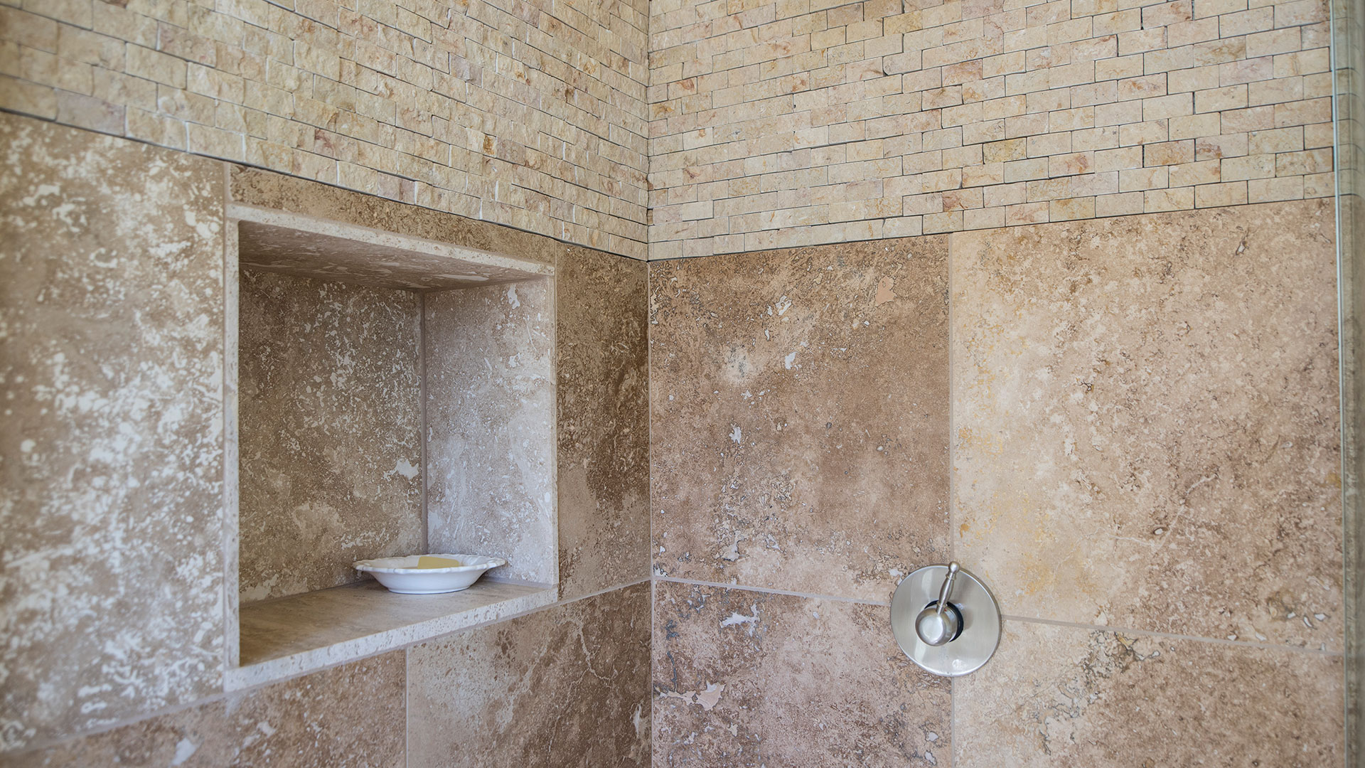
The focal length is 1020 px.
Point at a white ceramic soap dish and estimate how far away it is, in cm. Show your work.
Position in the image: (429, 572)
Edges: (355, 569), (505, 563)
Span in the image = √((505 - 355)² + (569 - 563)²) = 150 px
True span ≈ 19.1 cm
Depth = focal length × true span / span in the image = 1020 × 19.1 / 150 = 129.9 cm
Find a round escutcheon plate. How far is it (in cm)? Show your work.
Position in the image: (972, 622)
Edges: (900, 584), (989, 658)
Span in the image = √((989 - 900)² + (658 - 584)²) = 116 px
True span ≈ 14.7 cm
Depth = focal length × true span / span in the image = 1020 × 14.7 / 116 = 129.3 cm
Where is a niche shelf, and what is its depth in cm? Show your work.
Position in the image: (381, 437)
Edges: (352, 659), (402, 237)
Span in the image = √((402 - 352)² + (659 - 237)²) = 425 px
True span ≈ 55.8 cm
Depth = focal length × true span / span in the image = 1020 × 55.8 / 425 = 133.9 cm
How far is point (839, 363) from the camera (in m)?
1.383
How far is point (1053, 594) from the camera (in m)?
1.248
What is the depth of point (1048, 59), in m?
1.264
